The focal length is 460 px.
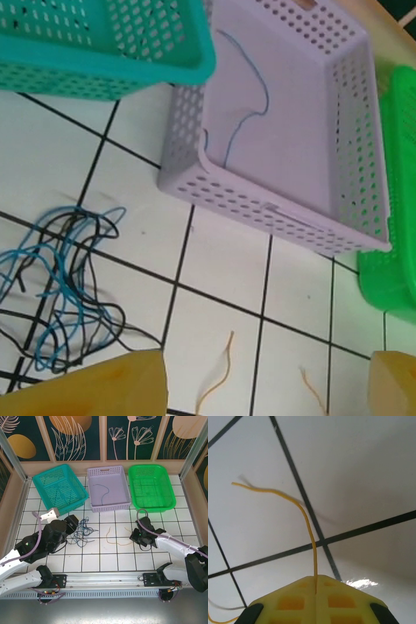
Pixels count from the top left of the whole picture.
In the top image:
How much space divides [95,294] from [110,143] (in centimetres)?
13.2

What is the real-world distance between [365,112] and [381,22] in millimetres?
160

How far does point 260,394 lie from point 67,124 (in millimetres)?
290

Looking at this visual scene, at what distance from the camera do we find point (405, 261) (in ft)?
1.516

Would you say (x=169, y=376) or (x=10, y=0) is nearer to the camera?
(x=169, y=376)

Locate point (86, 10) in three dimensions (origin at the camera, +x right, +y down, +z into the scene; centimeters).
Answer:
(-11.2, -18.4, 44.1)

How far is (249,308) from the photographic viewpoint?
442mm

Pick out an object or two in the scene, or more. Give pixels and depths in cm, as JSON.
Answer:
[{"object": "lilac basket", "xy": [275, 208], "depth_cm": 40.3}]

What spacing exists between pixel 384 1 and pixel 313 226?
1.198 ft

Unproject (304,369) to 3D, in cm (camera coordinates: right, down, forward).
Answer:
(9.8, 16.3, 45.7)

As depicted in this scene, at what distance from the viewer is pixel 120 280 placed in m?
0.376

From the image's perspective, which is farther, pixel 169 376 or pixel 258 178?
pixel 258 178

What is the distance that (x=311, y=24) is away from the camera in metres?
0.614

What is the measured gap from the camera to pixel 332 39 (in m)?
0.630

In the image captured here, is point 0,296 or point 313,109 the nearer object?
point 0,296

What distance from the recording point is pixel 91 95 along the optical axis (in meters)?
0.393

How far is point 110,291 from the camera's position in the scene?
1.210ft

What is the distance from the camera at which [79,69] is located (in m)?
0.294
